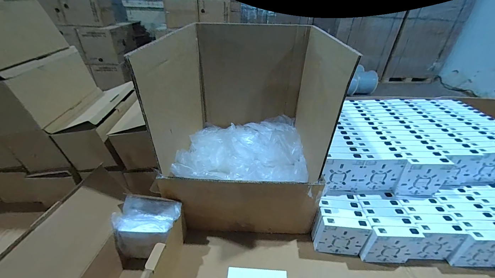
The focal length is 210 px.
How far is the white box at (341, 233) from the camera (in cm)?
41.2
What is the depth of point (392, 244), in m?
0.388
